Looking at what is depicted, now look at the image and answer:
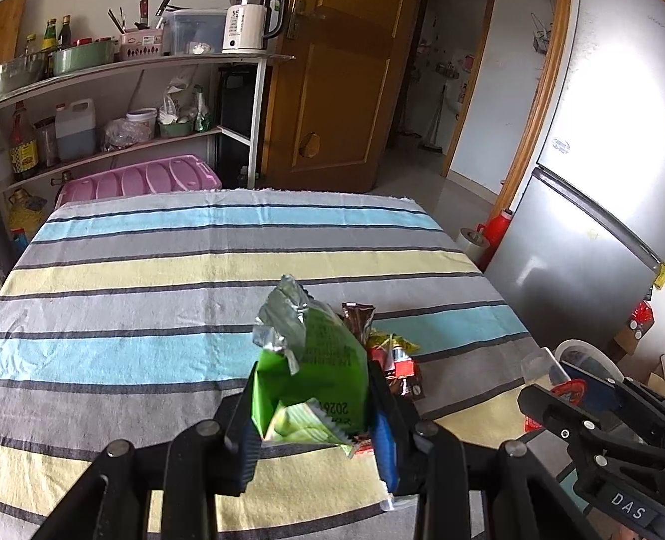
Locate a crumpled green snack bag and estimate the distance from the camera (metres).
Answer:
(319, 362), 0.090 metres

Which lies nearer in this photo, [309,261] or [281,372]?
[281,372]

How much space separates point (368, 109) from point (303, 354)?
1.582m

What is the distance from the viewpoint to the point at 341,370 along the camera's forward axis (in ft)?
0.306

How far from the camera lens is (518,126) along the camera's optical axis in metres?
1.875

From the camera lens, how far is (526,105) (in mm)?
1744

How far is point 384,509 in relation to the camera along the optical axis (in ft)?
0.459

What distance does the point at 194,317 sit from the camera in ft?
0.748

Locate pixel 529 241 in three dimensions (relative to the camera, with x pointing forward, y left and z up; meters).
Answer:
(0.752, -0.569, 0.091)

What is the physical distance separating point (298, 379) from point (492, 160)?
2.643m

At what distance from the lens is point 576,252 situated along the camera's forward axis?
2.109 feet

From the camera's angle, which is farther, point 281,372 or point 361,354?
point 361,354

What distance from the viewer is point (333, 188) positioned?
5.160 feet

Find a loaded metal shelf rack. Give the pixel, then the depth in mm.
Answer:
[119, 97], 855 mm

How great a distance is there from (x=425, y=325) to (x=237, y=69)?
1.350 m

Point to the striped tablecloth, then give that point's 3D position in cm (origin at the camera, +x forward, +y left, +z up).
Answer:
(169, 297), at (23.9, 14.1, -2.2)

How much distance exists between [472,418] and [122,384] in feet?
0.858

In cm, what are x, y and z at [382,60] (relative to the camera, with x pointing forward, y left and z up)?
(125.4, -26.1, 104.4)

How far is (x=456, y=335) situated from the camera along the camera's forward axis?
0.892ft

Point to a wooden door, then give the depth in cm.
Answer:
(334,73), 113.8 cm

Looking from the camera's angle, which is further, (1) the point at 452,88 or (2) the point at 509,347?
(1) the point at 452,88

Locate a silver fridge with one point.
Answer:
(618, 147)
